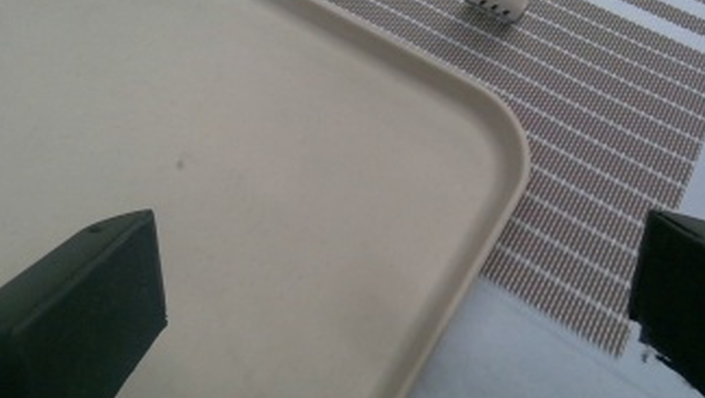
Measured from the camera, the surface at column 695, row 299 is 7.8cm away.
Measured from the camera, the placemat at column 599, row 155 is 18.7cm away.
Measured from the camera, the surface at column 46, row 66 is 19.1cm away.
